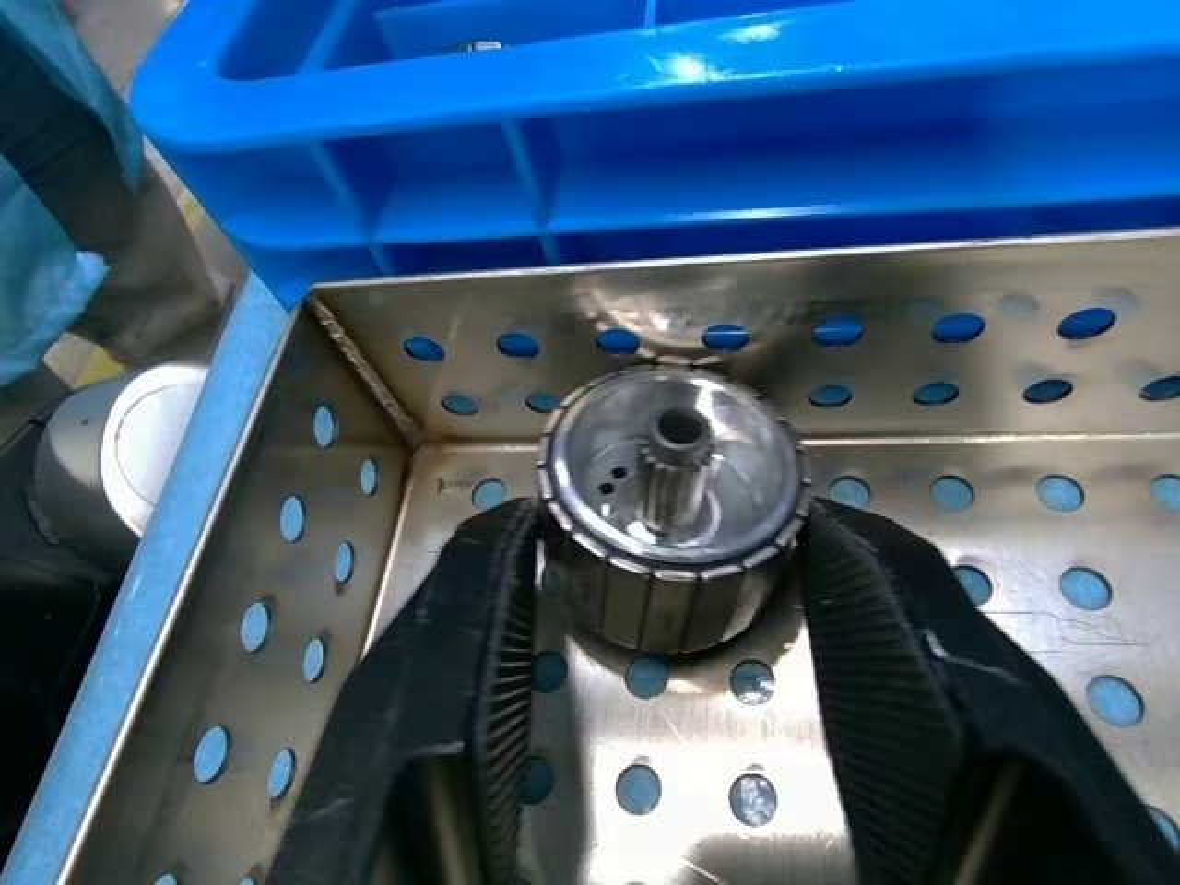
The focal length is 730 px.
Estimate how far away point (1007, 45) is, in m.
0.071
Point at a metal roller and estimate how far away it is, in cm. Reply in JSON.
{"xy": [673, 483], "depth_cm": 8.7}
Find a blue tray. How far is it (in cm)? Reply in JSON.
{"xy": [354, 146], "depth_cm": 9.4}
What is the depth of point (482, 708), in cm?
6.1
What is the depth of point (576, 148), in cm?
9.4
